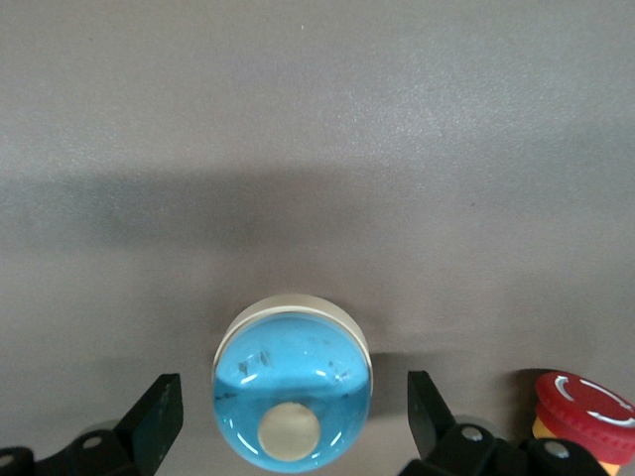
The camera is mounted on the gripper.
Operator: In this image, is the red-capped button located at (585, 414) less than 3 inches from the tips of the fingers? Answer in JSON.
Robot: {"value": false}
